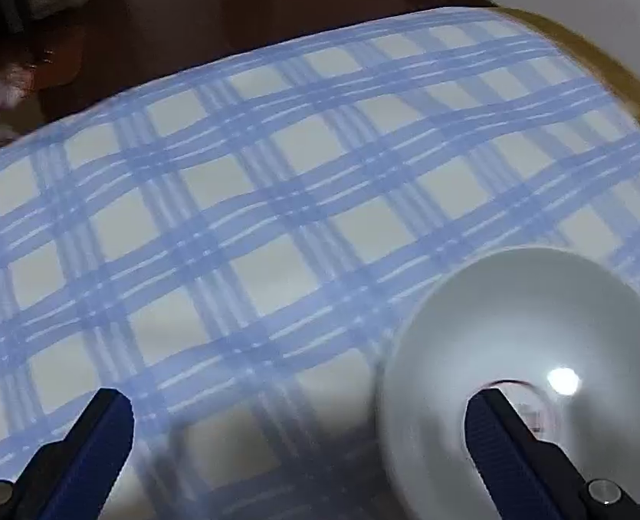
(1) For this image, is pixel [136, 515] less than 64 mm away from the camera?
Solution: No.
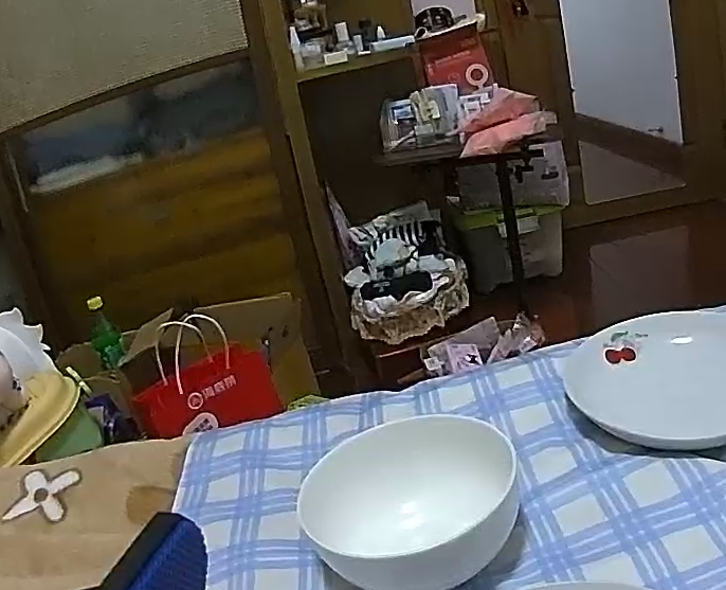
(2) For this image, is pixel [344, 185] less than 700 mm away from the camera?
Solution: No.
